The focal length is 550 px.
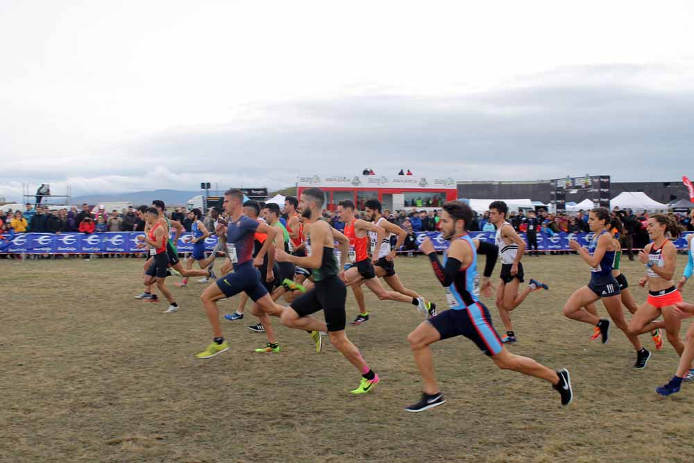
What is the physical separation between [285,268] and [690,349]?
19.8 ft

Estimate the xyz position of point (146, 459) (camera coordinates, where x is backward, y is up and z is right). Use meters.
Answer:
(-4.29, -1.78, -1.56)

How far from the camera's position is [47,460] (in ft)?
13.9

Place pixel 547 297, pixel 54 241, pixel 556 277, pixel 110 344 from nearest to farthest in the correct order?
pixel 110 344 < pixel 547 297 < pixel 556 277 < pixel 54 241

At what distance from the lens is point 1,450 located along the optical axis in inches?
174

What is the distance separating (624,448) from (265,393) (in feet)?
11.2

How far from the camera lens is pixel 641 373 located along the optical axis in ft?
21.7

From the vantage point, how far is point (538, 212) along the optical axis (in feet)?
86.2

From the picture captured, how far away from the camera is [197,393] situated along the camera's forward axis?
19.2 ft

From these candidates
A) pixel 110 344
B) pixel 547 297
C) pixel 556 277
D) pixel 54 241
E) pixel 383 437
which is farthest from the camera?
pixel 54 241

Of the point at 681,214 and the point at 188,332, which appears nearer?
the point at 188,332

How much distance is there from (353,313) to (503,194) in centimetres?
6456

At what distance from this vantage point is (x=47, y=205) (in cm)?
2464

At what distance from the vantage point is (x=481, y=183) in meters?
71.2

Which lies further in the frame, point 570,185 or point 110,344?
point 570,185

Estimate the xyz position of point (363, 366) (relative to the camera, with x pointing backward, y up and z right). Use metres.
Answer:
(-5.90, -1.45, 0.17)

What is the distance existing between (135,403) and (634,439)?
4653 mm

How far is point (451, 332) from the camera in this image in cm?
523

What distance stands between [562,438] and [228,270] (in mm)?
9153

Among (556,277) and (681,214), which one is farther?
(681,214)

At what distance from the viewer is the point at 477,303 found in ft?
16.9

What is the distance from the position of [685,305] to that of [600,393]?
130 centimetres

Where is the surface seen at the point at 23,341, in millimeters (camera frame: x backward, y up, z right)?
(-8109, -1614, -4755)
